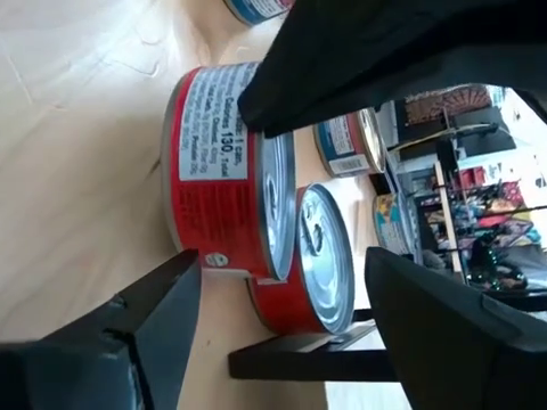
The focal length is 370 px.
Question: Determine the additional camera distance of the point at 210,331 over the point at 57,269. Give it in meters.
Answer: Approx. 0.060 m

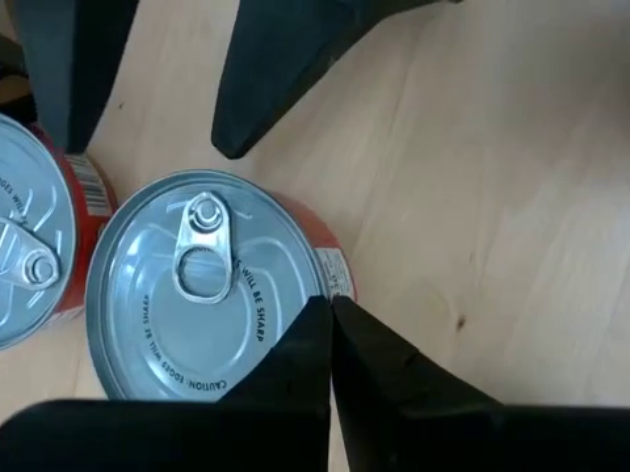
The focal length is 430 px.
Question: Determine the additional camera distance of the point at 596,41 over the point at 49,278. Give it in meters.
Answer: Approx. 0.029 m

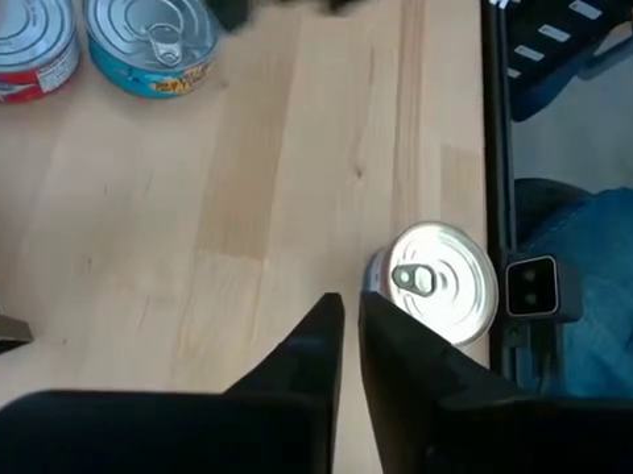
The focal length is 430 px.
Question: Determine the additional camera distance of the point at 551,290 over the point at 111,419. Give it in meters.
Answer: Approx. 0.262 m

